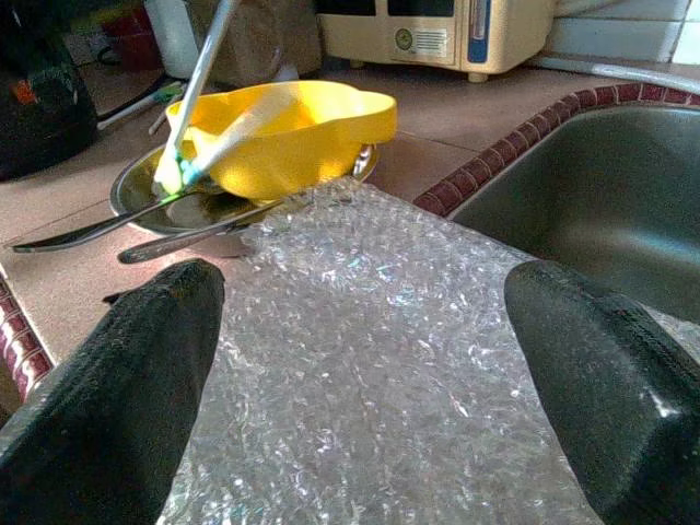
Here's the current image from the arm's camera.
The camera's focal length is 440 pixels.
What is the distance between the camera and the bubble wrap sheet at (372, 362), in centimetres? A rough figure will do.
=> 13 cm or so.
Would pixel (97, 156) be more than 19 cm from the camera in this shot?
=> yes
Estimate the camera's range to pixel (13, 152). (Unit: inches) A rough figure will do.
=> That's 14 in.
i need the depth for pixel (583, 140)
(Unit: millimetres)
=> Depth: 380 mm.
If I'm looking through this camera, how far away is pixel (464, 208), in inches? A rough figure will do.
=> Looks like 11 in.
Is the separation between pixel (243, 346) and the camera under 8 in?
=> yes
